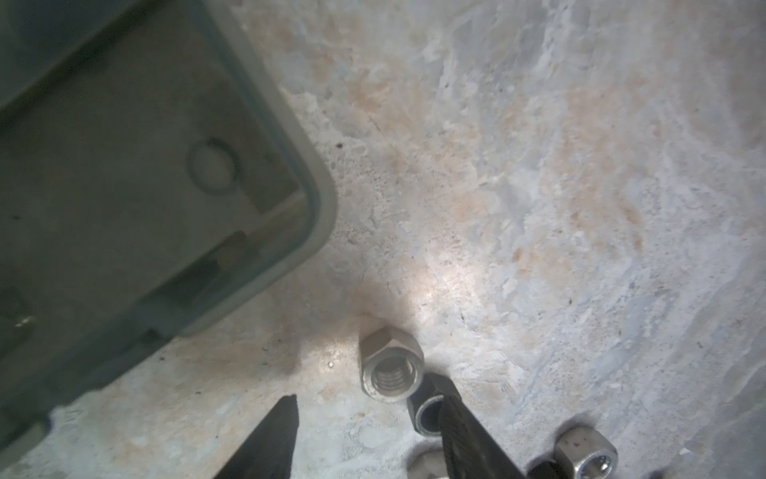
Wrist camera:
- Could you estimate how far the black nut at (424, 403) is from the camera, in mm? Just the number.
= 102
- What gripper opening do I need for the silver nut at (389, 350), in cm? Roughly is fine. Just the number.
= 2
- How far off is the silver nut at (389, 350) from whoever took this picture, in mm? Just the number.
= 96
